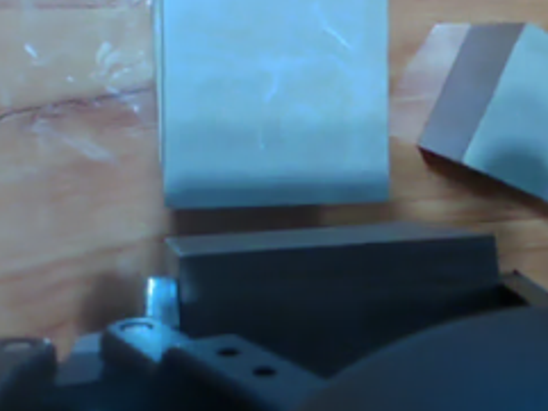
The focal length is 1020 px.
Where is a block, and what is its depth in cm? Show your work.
Location: (267, 42)
Edge pixels: (159, 95), (388, 89)
Span in pixels = √((388 − 159)² + (95 − 89)²) = 229 px
Actual span ≈ 5.8 cm
Distance = focal length × actual span / span in pixels = 1020 × 5.8 / 229 = 25.8 cm
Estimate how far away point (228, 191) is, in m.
0.262
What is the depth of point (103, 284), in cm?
44.0
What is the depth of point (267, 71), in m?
0.261
